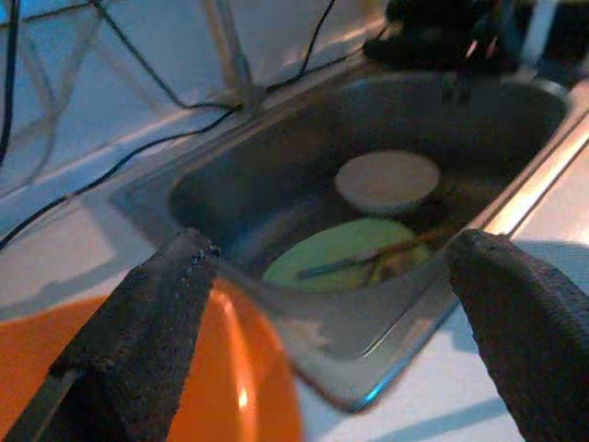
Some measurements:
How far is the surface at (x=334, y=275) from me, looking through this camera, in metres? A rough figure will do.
approx. 0.50 meters
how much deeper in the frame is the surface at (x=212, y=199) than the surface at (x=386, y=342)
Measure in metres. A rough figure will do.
approx. 0.28 meters
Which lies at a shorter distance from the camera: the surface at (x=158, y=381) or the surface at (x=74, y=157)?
the surface at (x=158, y=381)
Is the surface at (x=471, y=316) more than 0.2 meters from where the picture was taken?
no
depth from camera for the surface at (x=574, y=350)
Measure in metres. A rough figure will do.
approx. 0.06 meters
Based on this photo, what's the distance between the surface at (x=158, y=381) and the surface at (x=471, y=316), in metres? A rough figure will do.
approx. 0.07 meters
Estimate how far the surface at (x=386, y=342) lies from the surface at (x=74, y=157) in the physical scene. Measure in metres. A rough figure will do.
approx. 0.46 meters
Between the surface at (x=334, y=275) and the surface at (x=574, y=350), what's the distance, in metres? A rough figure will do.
approx. 0.44 meters
